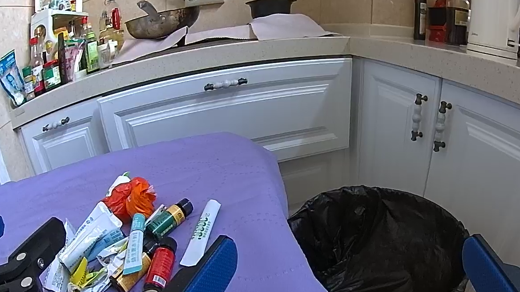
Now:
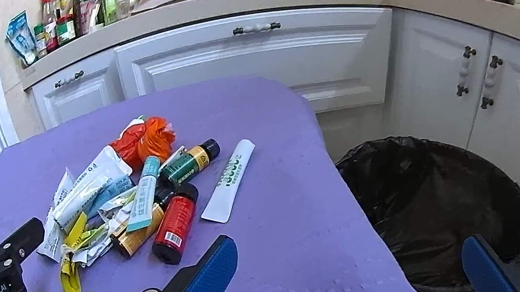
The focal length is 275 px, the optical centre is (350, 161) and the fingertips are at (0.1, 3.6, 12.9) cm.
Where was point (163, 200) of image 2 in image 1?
[149, 250]
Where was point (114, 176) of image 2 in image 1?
[108, 228]
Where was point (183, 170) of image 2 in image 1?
[164, 225]
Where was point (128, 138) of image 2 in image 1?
[117, 196]
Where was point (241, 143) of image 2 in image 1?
[210, 203]
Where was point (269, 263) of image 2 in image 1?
out of view
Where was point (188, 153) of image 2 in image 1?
[167, 211]
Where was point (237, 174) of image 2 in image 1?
[206, 230]
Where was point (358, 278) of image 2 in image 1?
out of view
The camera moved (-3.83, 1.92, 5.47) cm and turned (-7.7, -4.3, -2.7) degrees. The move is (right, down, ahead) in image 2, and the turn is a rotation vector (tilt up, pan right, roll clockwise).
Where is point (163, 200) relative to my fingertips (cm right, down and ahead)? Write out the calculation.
Match in image 1: (149, 250)
Lens distortion: too large to triangulate
Depth by eye ~ 18.5 cm
Right of the camera ~ -15.3 cm
Down from the camera ~ 3.2 cm
Offset = (right, down, depth) - fingertips = (-15.3, 3.2, 18.5) - (0.1, 3.6, 12.9) = (-15.4, -0.4, 5.6) cm
Would closing now pinch that exact spot? no
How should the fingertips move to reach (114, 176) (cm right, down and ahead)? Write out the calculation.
Match in image 1: (108, 228)
Lens distortion: too large to triangulate
Depth by eye ~ 19.2 cm
Right of the camera ~ -22.8 cm
Down from the camera ~ 1.4 cm
Offset = (right, down, depth) - fingertips = (-22.8, 1.4, 19.2) - (0.1, 3.6, 12.9) = (-22.9, -2.2, 6.3) cm
Would closing now pinch that exact spot? no
